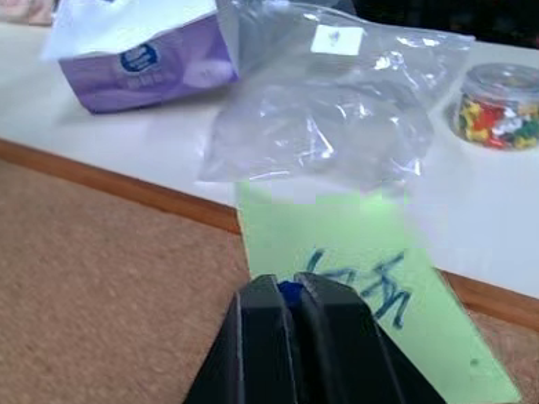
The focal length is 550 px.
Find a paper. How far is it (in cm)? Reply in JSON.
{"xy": [342, 42], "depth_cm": 43.9}
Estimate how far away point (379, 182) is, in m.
0.317
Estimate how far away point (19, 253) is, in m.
0.259
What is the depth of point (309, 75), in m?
0.420
